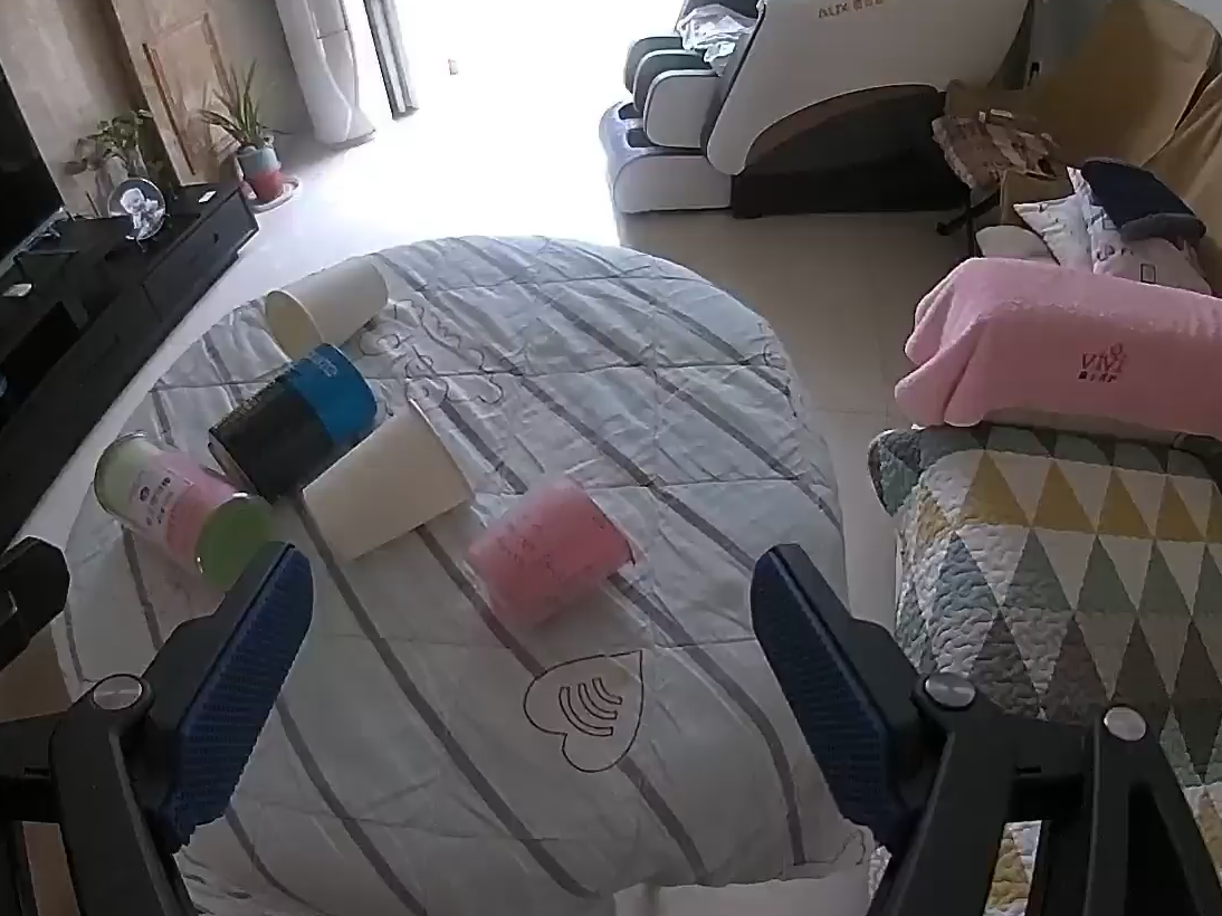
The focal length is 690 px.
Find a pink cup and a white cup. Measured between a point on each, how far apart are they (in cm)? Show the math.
Pink cup: at (550, 550), depth ~ 33.6 cm
White cup: at (332, 303), depth ~ 53.0 cm
Gap across the image ~ 22.0 cm
Depth gap = 53.0 - 33.6 = 19.4 cm
Distance = sqrt(gap across the image**2 + depth gap**2) = sqrt(22.0**2 + 19.4**2) = 29.3 cm
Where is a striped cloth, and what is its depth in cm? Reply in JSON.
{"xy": [431, 798], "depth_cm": 29.2}
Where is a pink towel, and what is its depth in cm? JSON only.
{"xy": [1002, 339], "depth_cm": 70.1}
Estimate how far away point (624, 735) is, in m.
0.305
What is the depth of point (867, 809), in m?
0.067
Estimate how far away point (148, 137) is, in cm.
202.4
